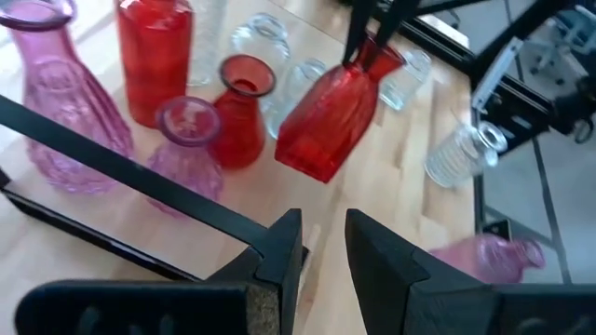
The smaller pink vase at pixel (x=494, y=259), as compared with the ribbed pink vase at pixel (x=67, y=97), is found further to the right in the image.
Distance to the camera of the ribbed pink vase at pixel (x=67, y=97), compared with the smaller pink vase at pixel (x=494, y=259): closer.
